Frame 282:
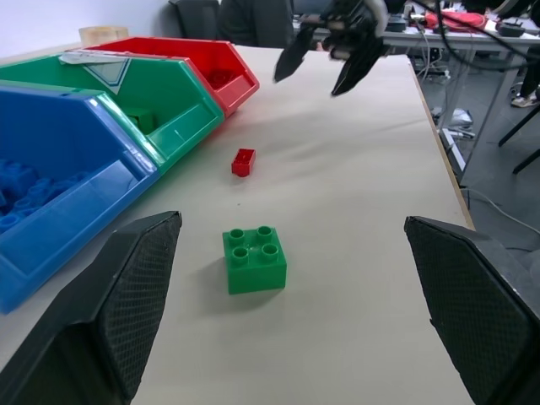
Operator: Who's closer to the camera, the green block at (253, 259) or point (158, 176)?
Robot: the green block at (253, 259)
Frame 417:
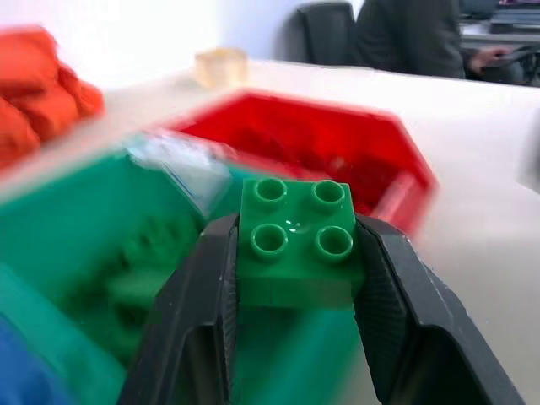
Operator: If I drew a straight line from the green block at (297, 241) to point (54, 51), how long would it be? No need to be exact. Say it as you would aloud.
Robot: fifty-two centimetres
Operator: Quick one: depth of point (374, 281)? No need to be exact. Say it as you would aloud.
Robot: seven centimetres
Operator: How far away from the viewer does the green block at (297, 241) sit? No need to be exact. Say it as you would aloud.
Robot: nine centimetres
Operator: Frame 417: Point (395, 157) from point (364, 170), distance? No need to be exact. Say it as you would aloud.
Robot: three centimetres
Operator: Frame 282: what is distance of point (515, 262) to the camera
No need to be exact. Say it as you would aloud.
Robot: seven centimetres
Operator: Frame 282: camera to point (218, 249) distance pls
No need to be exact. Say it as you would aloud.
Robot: twenty-one centimetres
